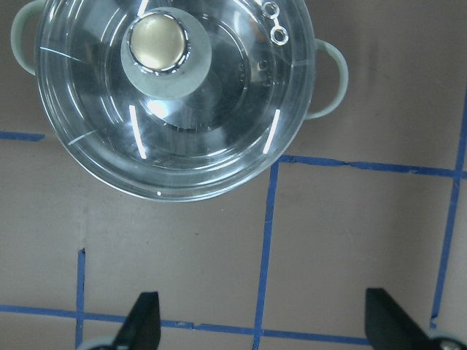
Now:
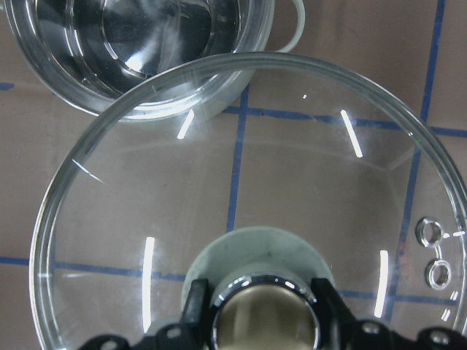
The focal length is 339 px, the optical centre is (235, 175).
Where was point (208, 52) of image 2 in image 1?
[242, 104]
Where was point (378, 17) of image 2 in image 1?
[412, 62]
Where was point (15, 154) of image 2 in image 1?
[47, 204]
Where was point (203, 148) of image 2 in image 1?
[236, 197]
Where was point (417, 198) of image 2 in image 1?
[454, 243]
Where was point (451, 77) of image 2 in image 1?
out of view
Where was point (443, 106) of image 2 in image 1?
out of view
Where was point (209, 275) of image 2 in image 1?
moved
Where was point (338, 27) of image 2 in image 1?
[372, 73]
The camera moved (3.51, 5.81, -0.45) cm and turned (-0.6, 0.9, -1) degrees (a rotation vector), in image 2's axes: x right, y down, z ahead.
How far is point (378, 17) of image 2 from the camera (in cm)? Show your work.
Same point in image 1: (412, 62)
Lens distortion: small
Without the rotation = (412, 62) rotated by (0.6, -0.9, 1) degrees = (408, 62)
Parallax in y = 62 − 17 = 45 px
Pixels from centre = 62 − 175 = -113 px
Depth = (focal length × move down − pixels from centre × move ahead) ÷ parallax = (339 × 5.81 − (-113) × (-0.45)) ÷ 45 = (1969.59 − 50.85) ÷ 45 = 1918.74 ÷ 45 = 42.6 cm
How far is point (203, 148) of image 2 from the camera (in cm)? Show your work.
Same point in image 1: (236, 197)
Lens distortion: small
Without the rotation = (236, 197) rotated by (0.6, -0.9, 1) degrees = (230, 193)
Parallax in y = 193 − 148 = 45 px
Pixels from centre = 193 − 175 = 18 px
Depth = (focal length × move down − pixels from centre × move ahead) ÷ parallax = (339 × 5.81 − 18 × (-0.45)) ÷ 45 = (1969.59 − (-8.1)) ÷ 45 = 1977.69 ÷ 45 = 43.9 cm
